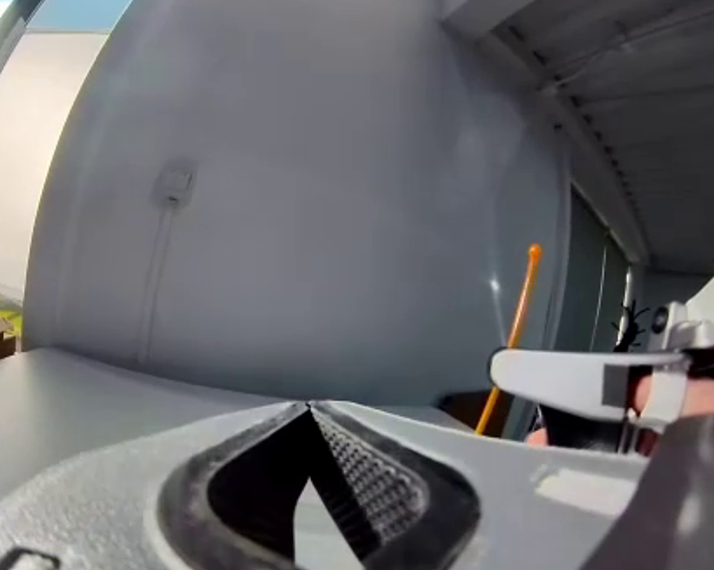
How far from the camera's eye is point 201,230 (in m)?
0.606

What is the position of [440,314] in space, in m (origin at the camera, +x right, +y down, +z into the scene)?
(0.319, 0.112, 0.996)

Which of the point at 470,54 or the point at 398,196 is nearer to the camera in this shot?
the point at 398,196

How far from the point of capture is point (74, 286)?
0.453m

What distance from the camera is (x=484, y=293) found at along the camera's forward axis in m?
1.113

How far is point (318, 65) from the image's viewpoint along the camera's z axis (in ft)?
2.295

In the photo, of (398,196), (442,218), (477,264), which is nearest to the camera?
(398,196)

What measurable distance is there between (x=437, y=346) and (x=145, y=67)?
4.439 feet

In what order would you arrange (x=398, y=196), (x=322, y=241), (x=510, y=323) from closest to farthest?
(x=322, y=241) < (x=398, y=196) < (x=510, y=323)

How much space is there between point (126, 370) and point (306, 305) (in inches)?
20.60

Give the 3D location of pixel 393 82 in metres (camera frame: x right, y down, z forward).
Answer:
(0.157, -0.735, 0.828)

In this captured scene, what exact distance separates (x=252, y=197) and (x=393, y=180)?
1.524ft

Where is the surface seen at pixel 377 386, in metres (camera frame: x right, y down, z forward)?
(0.078, 0.350, 0.889)

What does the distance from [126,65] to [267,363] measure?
98.7 cm

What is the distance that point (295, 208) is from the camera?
71.3 centimetres

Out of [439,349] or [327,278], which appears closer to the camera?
[327,278]

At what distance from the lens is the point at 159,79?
19.45 inches

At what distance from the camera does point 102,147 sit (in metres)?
0.451

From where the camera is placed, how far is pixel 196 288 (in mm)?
610

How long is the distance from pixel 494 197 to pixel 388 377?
2.942 feet

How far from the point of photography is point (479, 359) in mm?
1142

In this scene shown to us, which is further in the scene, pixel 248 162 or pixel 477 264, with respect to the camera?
pixel 477 264

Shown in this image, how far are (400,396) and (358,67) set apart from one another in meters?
1.185
